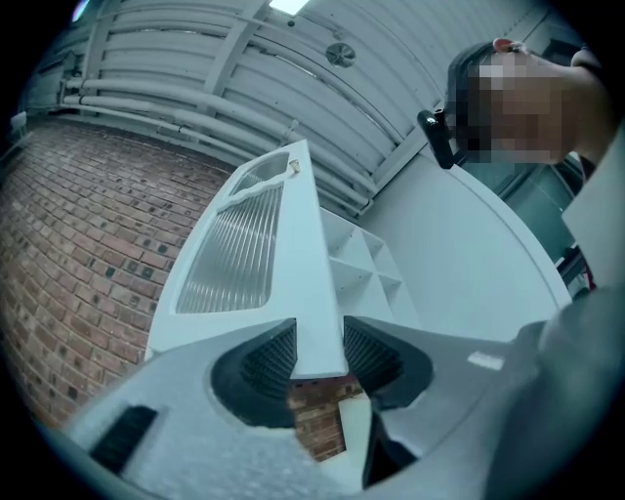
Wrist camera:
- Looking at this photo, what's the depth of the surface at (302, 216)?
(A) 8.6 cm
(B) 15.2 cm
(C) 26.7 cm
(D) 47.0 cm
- B
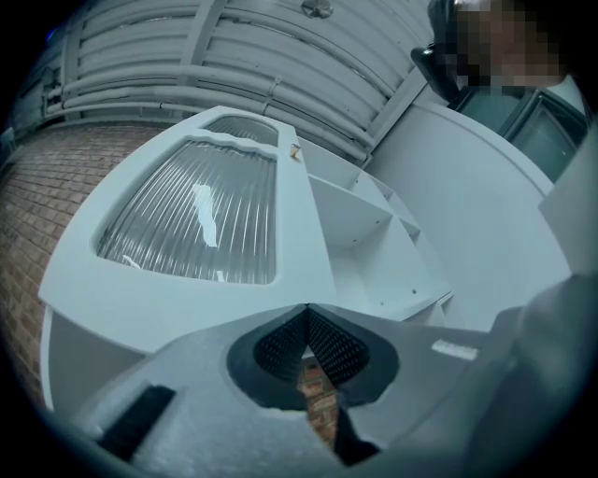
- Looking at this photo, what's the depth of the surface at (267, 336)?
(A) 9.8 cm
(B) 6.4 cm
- B
